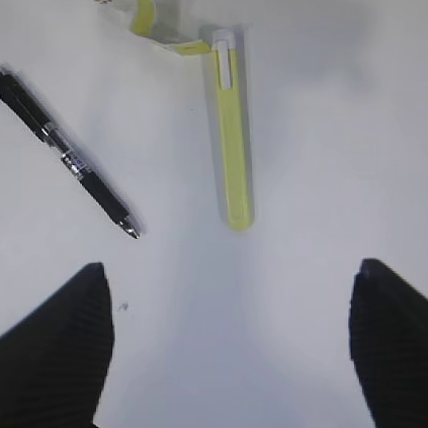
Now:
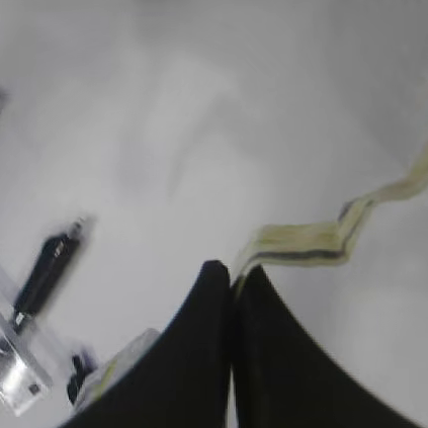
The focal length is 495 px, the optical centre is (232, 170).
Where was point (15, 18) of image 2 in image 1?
out of view
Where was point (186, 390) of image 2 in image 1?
on the gripper
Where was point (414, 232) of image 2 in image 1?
out of view
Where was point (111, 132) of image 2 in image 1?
out of view
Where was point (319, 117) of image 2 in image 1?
out of view
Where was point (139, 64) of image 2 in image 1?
out of view
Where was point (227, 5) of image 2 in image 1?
out of view
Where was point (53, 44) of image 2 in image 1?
out of view
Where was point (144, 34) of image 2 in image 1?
out of view
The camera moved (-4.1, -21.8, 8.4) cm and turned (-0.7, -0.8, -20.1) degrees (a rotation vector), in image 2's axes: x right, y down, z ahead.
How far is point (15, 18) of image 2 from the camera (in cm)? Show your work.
In image 1: out of view, so can't triangulate
Depth by eye ≈ 25.1 cm
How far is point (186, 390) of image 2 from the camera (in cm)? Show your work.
In image 1: it moves with the camera, so can't triangulate
Depth by eye ≈ 6.8 cm
